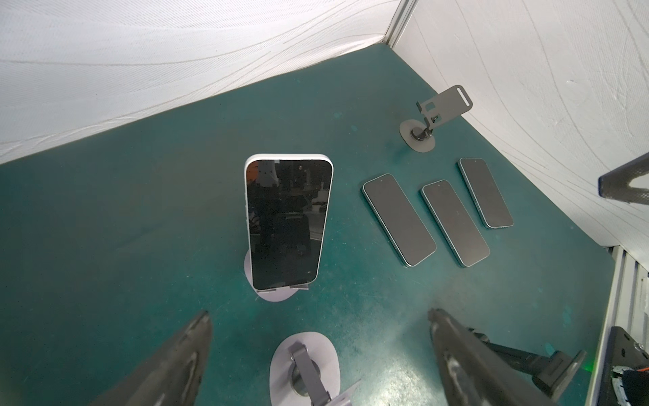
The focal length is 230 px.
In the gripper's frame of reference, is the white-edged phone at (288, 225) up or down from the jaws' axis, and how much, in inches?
Down 1.1 inches.
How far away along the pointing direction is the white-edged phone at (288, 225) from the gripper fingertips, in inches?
4.3 inches.
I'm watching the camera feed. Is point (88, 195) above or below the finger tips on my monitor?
Above.
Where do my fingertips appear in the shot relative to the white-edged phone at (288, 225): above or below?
Below.
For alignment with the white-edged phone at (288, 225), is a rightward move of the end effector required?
No.
